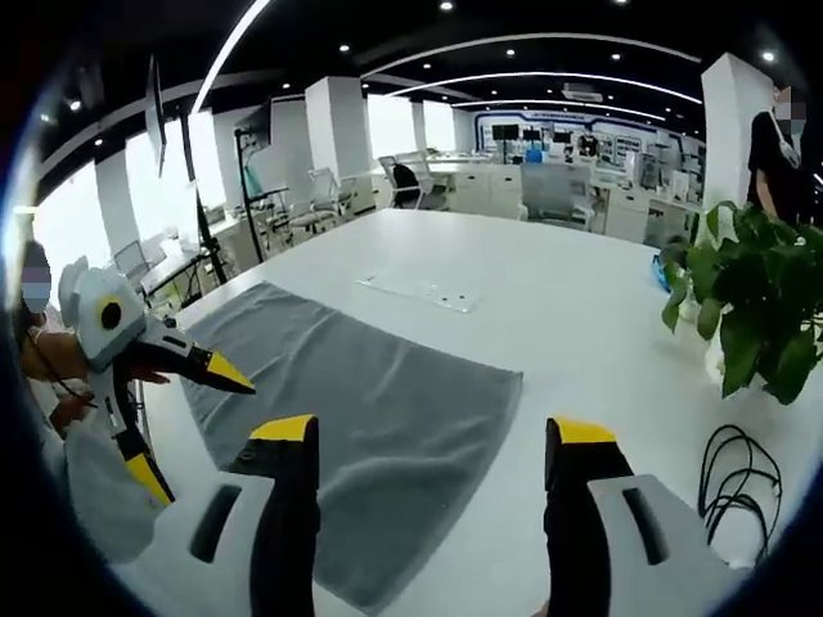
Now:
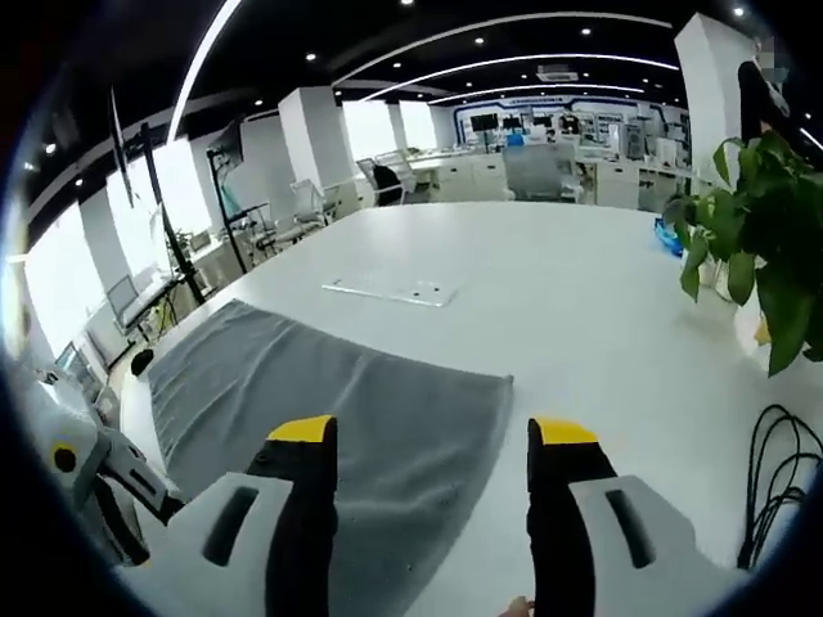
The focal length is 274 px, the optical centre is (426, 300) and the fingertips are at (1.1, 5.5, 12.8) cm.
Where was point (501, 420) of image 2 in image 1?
[513, 403]
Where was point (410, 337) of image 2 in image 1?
[441, 334]
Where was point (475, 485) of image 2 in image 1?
[493, 447]
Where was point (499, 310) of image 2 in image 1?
[514, 321]
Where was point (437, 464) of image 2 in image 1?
[466, 431]
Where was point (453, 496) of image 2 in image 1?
[478, 454]
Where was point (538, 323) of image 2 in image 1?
[544, 335]
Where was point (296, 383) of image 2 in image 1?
[342, 364]
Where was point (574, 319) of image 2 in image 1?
[573, 335]
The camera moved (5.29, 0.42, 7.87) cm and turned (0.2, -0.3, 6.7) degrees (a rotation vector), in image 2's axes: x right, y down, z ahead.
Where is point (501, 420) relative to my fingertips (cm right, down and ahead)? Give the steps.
In image 1: (513, 403)
Lens distortion: small
With the camera's turn undone = (513, 403) rotated by (-0.2, 0.3, -6.7) degrees = (526, 393)
Parallax in y = 393 - 420 = -27 px
Pixels from centre = 393 - 300 = 93 px
Depth = (focal length × move down - pixels from centre × move ahead) / parallax = (274 × 0.42 - 93 × 7.87) / (-27) = (115.08 - 731.91) / (-27) = -616.83 / (-27) = 22.8 cm
Right of the camera ≈ 6.9 cm
Down from the camera ≈ 11.0 cm
Offset = (right, down, depth) - fingertips = (6.9, 11.0, 22.8) - (1.1, 5.5, 12.8) = (5.8, 5.5, 10.0) cm
Is that point where the fingertips would close? no
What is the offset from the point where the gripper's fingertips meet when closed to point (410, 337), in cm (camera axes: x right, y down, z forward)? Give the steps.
In image 1: (441, 334)
Lens distortion: small
With the camera's turn undone = (441, 334) rotated by (-0.2, 0.3, -6.7) degrees = (446, 333)
Parallax in x = 446 - 410 = 36 px
Pixels from centre = 446 - 426 = 20 px
Depth = (focal length × move right - pixels from centre × move ahead) / parallax = (274 × 5.29 - 20 × 7.87) / 36 = (1449.46 - 157.4) / 36 = 1292.06 / 36 = 35.9 cm
Right of the camera = (x - centre x) × depth / focal length = (410 - 426) × 35.9 / 274 = -2.1 cm
Down from the camera = (y - centre y) × depth / focal length = (337 - 300) × 35.9 / 274 = 4.8 cm
Offset = (right, down, depth) - fingertips = (-2.1, 4.8, 35.9) - (1.1, 5.5, 12.8) = (-3.2, -0.7, 23.1) cm
Is that point where the fingertips would close? no
